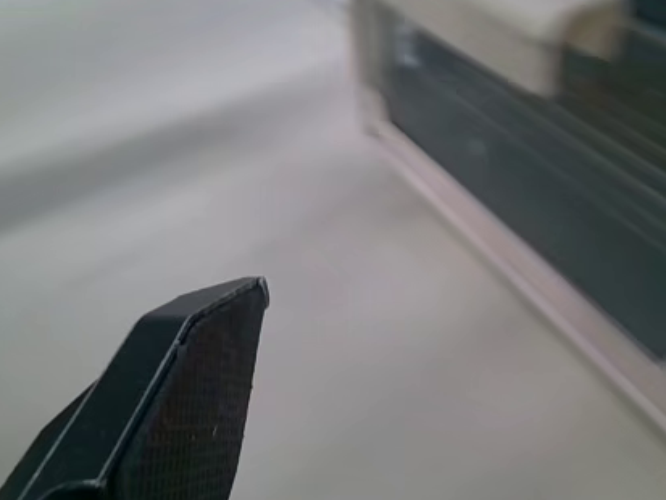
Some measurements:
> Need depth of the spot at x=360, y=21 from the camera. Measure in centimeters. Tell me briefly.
Relative to the camera, the spot at x=360, y=21 sits at a depth of 34.2 cm.
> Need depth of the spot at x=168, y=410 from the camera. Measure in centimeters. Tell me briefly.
Relative to the camera, the spot at x=168, y=410 sits at a depth of 6.9 cm.
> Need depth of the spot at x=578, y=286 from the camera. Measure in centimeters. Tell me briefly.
Relative to the camera, the spot at x=578, y=286 sits at a depth of 26.0 cm.
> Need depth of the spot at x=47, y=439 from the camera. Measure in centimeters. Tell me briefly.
Relative to the camera, the spot at x=47, y=439 sits at a depth of 6.5 cm.
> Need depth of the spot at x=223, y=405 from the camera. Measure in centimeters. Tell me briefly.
Relative to the camera, the spot at x=223, y=405 sits at a depth of 8.4 cm.
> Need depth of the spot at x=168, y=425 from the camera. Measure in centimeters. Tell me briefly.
Relative to the camera, the spot at x=168, y=425 sits at a depth of 6.9 cm.
